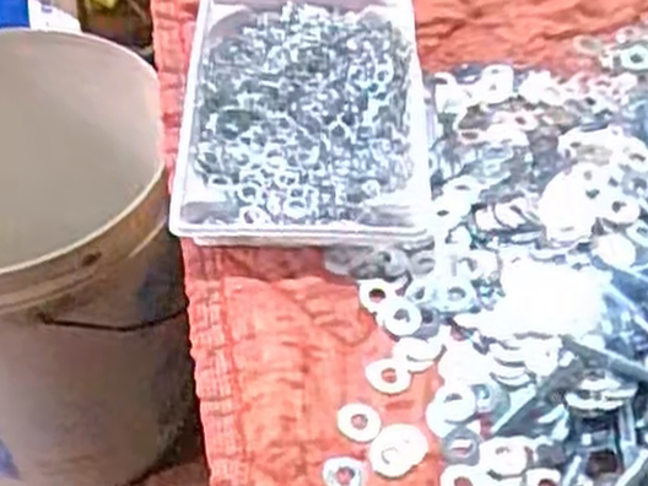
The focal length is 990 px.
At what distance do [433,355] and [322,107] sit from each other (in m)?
0.185

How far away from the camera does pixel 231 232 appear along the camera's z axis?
1.850 ft

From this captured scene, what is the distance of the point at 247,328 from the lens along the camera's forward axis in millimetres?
541

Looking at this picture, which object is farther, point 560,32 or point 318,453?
point 560,32

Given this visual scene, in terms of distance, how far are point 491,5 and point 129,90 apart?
0.297 m

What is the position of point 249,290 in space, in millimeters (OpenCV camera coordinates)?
(-42, 27, 557)

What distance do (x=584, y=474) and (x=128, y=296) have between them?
0.392m

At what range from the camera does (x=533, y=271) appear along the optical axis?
0.557 metres

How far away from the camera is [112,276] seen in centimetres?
73.6

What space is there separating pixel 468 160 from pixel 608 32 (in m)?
0.168

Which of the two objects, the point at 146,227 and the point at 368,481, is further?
the point at 146,227

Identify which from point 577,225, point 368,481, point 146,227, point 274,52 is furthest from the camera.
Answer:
point 146,227

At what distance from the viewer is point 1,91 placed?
0.830 m

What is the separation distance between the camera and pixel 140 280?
76.3 cm

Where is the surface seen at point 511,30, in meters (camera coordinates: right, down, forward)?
(0.129, -0.148, 0.694)

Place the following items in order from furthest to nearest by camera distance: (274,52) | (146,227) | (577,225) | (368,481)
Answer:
(146,227) → (274,52) → (577,225) → (368,481)

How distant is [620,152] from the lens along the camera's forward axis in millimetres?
589

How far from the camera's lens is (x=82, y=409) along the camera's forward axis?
32.37 inches

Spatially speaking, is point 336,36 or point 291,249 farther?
point 336,36

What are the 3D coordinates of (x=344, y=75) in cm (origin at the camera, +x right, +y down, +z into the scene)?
(1.3, -11.0, 64.5)

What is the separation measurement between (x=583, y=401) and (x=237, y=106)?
0.277 metres

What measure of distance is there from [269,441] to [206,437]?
35 millimetres

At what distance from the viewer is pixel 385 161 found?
1.985ft
